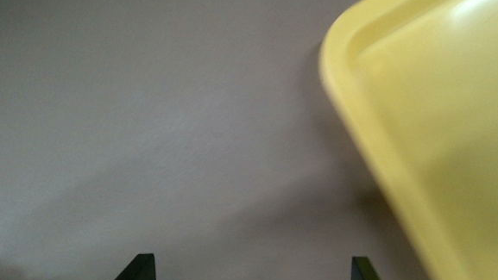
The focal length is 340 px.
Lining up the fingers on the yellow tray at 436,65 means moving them 12 centimetres to the right and 10 centimetres up.
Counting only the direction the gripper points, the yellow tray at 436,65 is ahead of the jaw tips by 8 centimetres.
